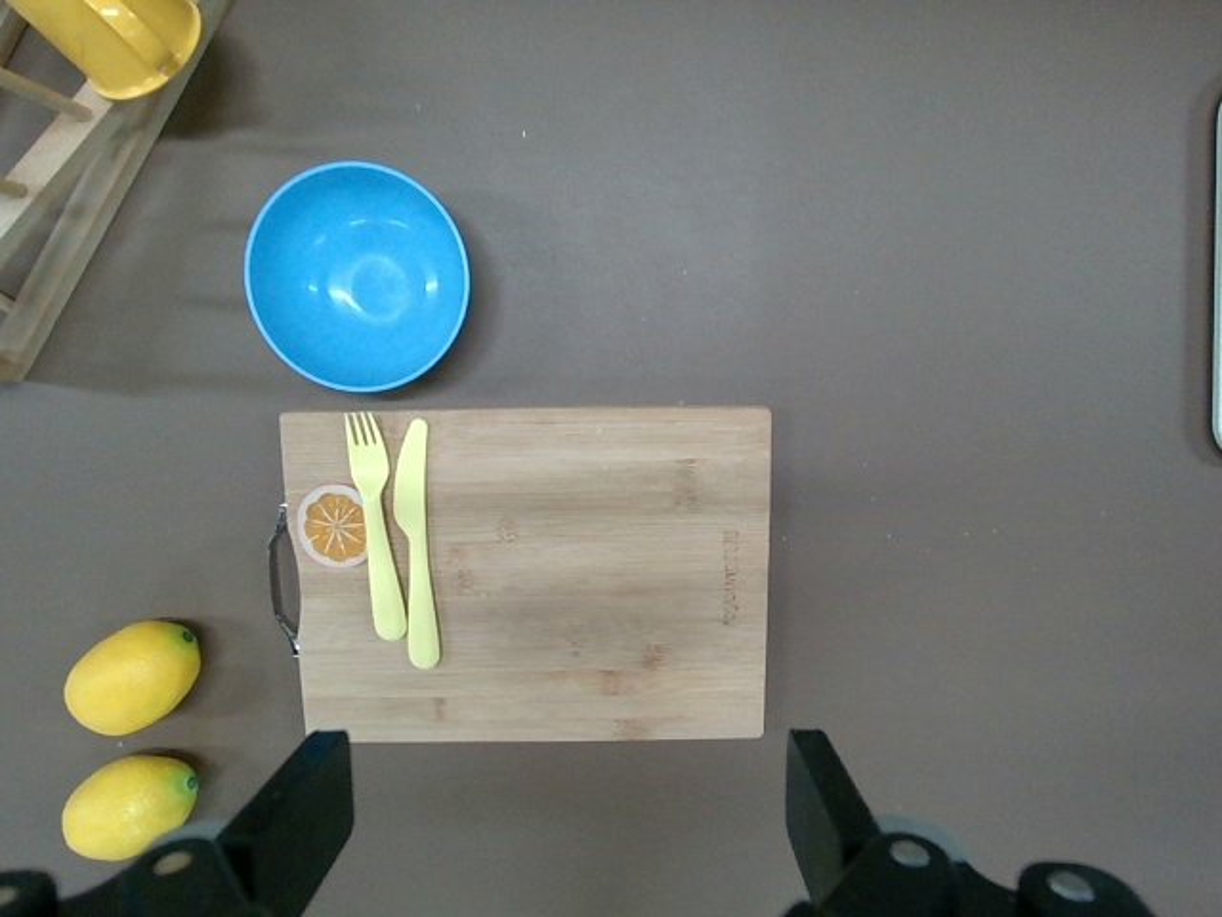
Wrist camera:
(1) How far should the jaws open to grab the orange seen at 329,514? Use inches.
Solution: 1.7 in
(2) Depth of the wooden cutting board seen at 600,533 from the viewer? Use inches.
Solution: 19.9 in
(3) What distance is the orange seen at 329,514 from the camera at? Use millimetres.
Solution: 496 mm
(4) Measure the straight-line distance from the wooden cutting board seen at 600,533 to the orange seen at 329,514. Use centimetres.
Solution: 18.3 cm
